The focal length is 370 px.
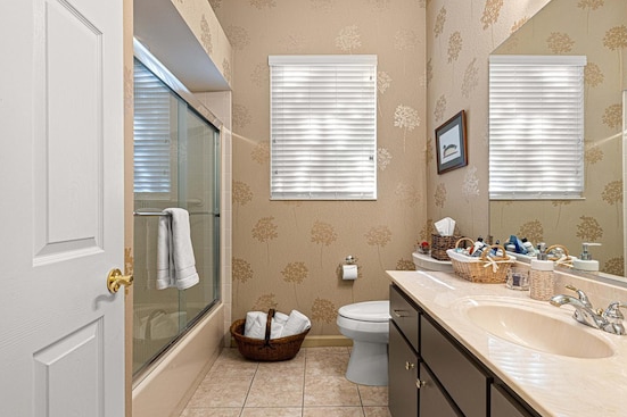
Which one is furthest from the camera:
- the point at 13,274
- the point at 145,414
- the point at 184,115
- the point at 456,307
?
the point at 184,115

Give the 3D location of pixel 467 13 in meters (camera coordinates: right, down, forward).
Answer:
(0.90, -1.15, 2.15)

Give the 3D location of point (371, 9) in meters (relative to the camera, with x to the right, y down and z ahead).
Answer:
(0.45, -1.55, 2.86)

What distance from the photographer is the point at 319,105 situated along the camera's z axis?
2862 millimetres

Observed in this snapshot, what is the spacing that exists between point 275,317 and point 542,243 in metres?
1.85

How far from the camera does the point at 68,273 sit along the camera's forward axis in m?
0.77

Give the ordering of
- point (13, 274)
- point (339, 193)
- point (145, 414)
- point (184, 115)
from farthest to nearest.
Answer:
point (339, 193), point (184, 115), point (145, 414), point (13, 274)

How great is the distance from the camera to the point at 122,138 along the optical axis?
38.9 inches

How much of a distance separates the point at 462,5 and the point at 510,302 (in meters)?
1.82

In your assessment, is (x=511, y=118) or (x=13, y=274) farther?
(x=511, y=118)

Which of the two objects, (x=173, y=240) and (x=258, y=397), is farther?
(x=258, y=397)

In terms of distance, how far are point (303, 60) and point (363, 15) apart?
594 mm

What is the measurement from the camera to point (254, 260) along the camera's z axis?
2.89m

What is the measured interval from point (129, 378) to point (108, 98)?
83 centimetres

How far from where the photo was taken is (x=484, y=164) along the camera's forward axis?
1942mm

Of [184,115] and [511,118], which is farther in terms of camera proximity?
[184,115]

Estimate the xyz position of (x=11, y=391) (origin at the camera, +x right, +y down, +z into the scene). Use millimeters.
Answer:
(-503, 305, 620)

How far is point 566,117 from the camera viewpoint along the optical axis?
133 cm

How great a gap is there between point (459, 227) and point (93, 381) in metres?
2.01

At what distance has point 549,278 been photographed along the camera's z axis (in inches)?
51.4

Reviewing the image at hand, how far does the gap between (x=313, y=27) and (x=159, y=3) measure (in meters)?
1.46

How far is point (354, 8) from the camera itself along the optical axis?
9.37 ft

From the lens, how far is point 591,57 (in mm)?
1224
